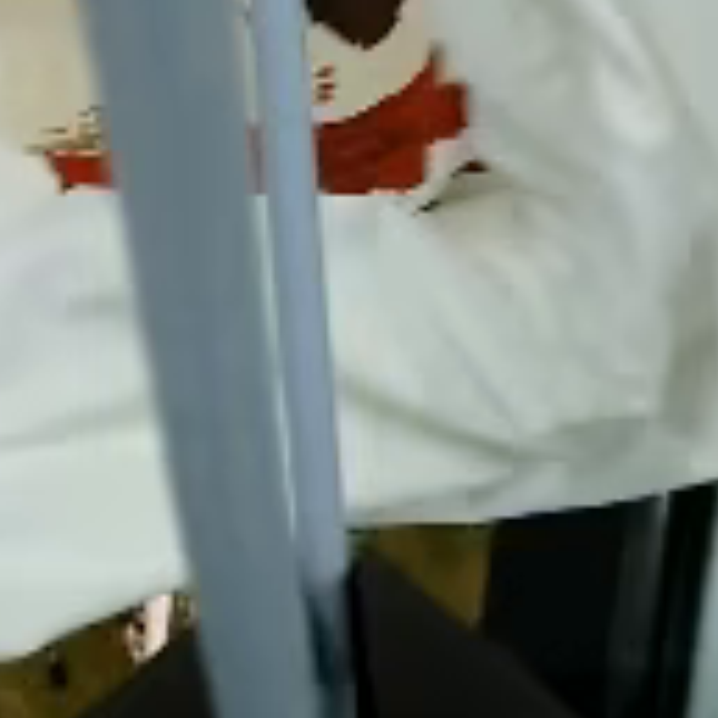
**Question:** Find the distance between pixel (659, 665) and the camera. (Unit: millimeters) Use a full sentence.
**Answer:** Pixel (659, 665) lies at roughly 441mm from the camera.

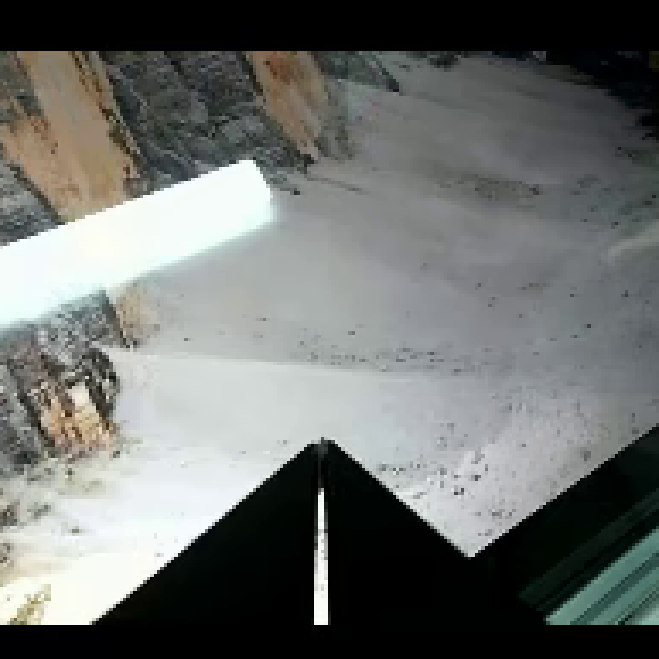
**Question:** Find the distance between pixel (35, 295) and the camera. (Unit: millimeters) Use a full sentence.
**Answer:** Pixel (35, 295) lies at roughly 643mm from the camera.

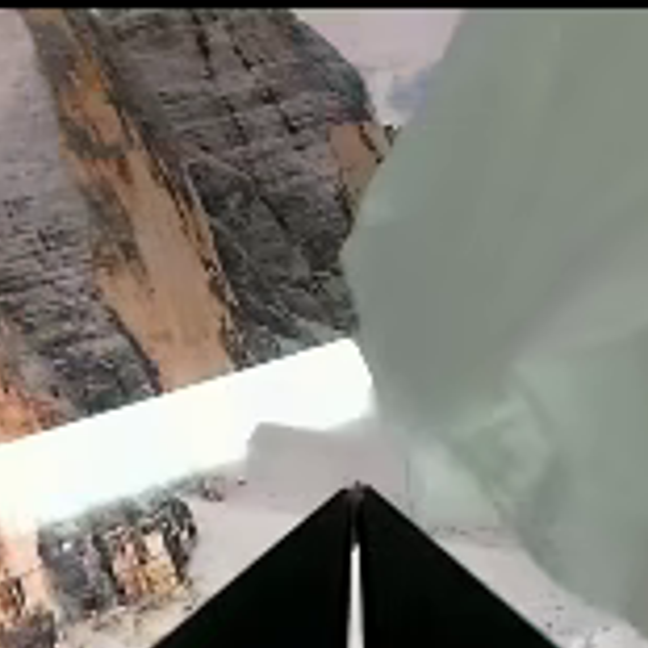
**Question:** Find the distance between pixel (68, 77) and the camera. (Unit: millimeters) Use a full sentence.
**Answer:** Pixel (68, 77) lies at roughly 872mm from the camera.

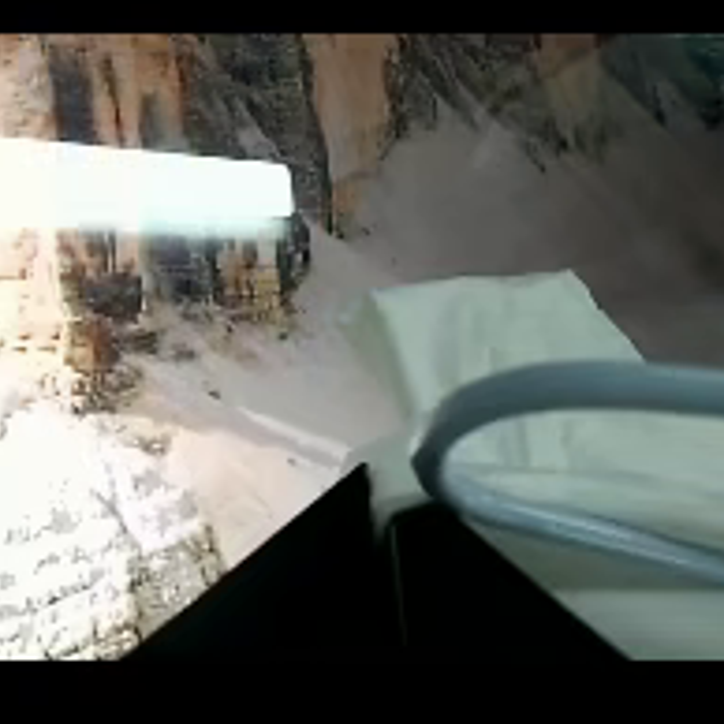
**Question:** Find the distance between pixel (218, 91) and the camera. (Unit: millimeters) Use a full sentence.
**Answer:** Pixel (218, 91) lies at roughly 524mm from the camera.

